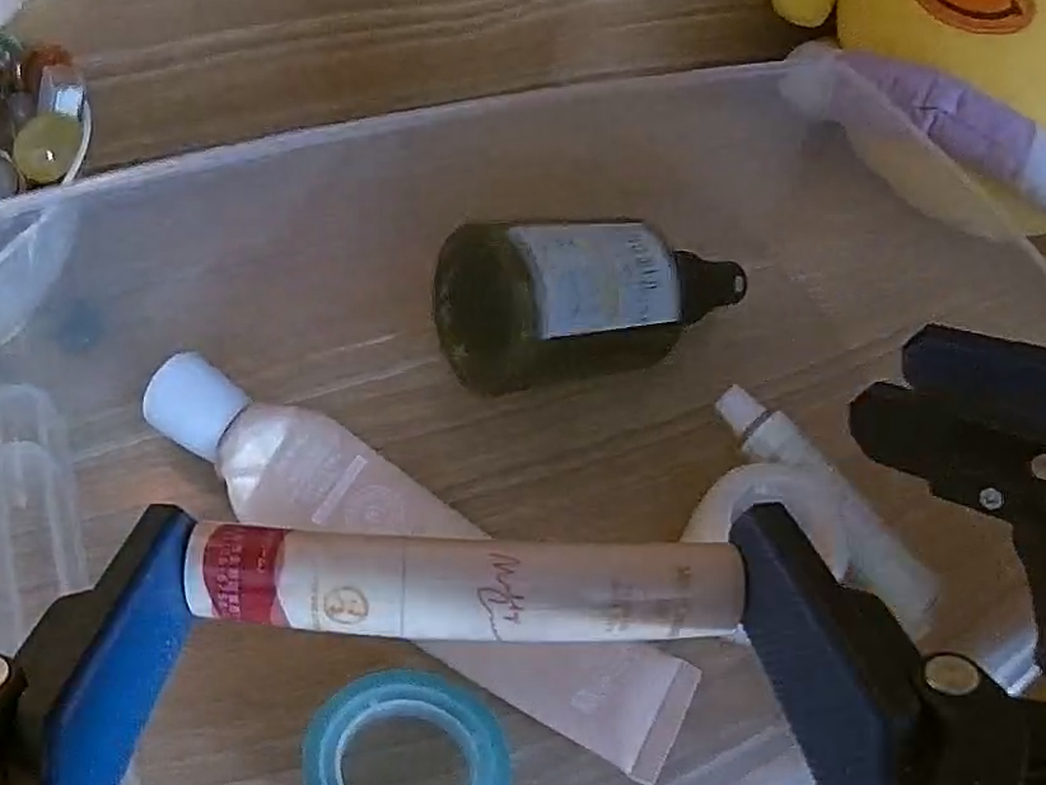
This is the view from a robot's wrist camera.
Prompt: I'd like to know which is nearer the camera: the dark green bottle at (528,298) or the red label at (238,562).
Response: The red label, by the look of it.

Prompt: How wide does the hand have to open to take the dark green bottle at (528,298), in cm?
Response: Just about 3.7 cm.

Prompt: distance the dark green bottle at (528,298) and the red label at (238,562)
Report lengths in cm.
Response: About 9.2 cm, straight-line.

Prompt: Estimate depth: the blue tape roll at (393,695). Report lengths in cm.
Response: About 13.7 cm.

